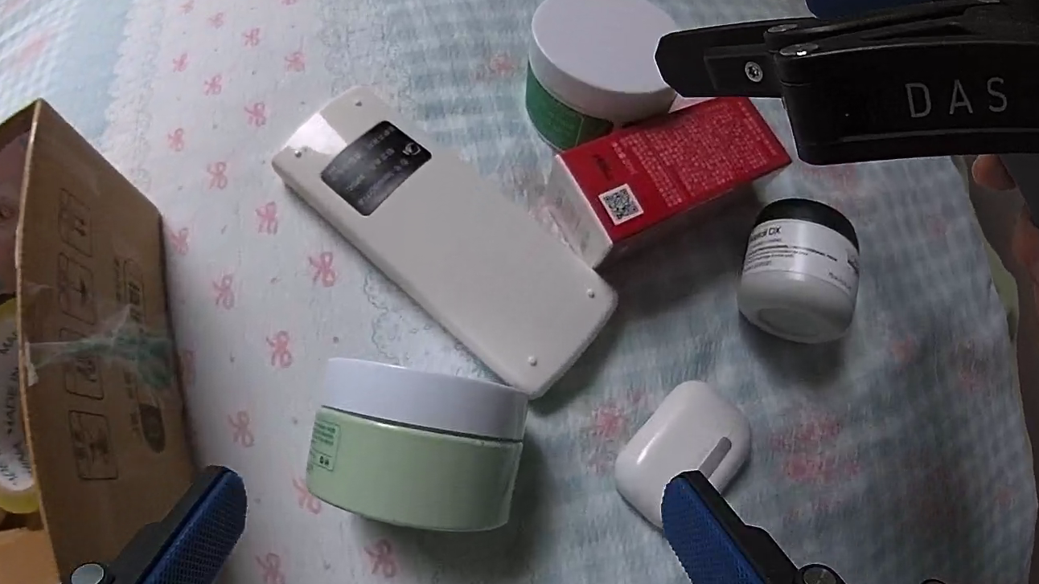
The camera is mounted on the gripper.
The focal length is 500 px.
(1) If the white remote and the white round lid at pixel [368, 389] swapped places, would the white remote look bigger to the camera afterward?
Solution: yes
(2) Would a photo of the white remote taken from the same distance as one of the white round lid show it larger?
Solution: yes
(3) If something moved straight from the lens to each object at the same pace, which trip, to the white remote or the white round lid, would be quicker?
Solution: the white round lid
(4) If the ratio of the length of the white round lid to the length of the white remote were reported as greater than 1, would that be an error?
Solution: yes
